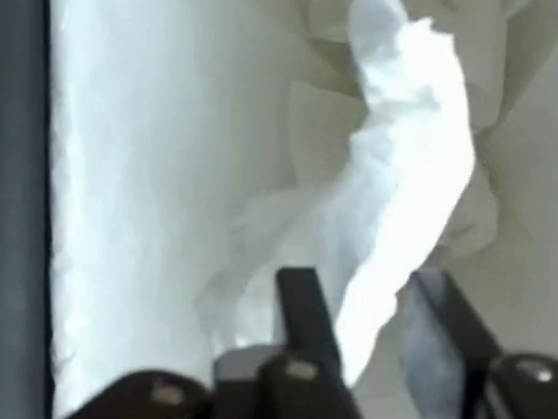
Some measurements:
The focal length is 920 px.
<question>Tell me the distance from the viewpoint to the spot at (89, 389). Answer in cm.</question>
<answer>38.8 cm.</answer>
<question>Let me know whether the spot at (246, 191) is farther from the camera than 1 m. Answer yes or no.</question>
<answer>No.</answer>
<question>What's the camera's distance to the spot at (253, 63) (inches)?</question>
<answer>21.9 in.</answer>
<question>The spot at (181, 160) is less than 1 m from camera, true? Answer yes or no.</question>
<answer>Yes.</answer>
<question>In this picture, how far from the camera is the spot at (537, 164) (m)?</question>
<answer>0.616 m.</answer>
